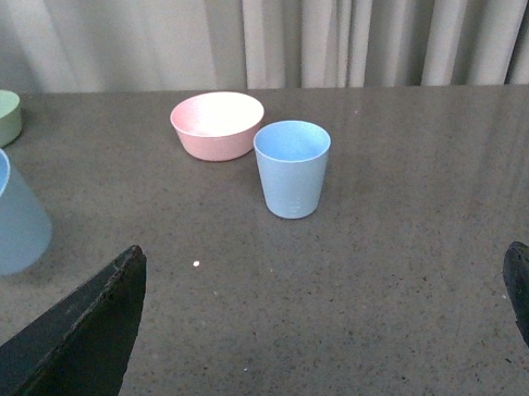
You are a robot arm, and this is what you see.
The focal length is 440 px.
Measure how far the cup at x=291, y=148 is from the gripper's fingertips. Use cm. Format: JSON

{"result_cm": 37.5}

